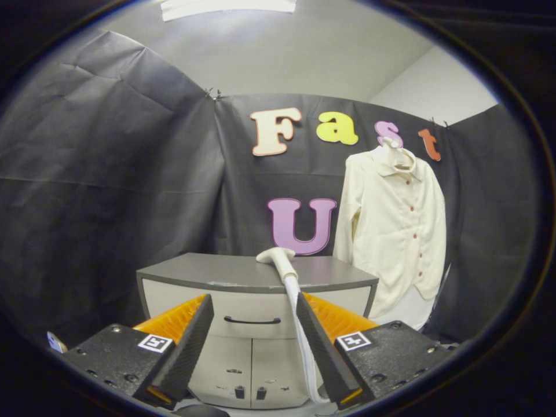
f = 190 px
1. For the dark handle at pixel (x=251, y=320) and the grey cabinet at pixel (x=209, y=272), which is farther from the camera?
the grey cabinet
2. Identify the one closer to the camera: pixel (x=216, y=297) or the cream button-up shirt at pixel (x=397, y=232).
pixel (x=216, y=297)
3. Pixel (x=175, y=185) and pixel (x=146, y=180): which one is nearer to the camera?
pixel (x=146, y=180)
